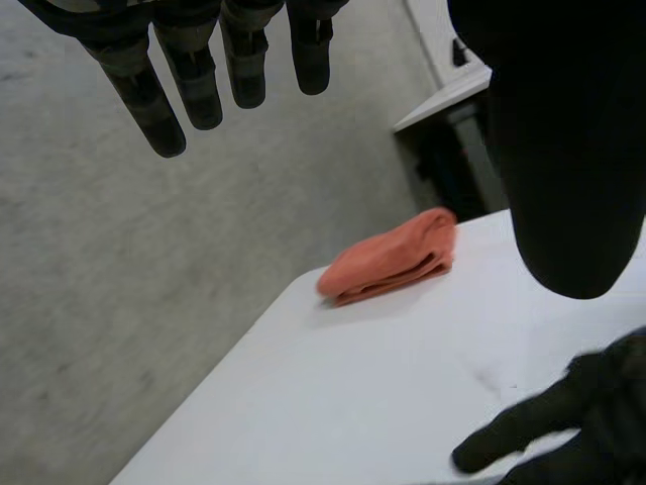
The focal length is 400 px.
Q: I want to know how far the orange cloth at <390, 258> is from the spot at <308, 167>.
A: 623 mm
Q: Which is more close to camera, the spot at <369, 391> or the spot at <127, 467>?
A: the spot at <369, 391>
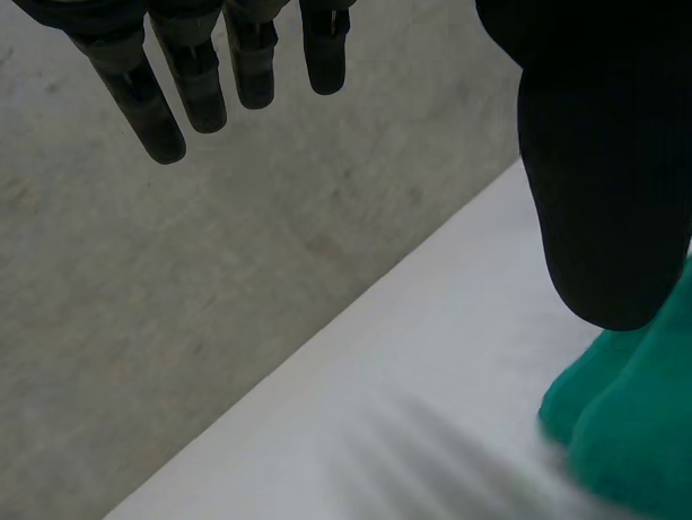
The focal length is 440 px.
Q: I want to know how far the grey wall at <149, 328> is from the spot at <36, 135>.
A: 291 mm
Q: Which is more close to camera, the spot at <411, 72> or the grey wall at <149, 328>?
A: the grey wall at <149, 328>
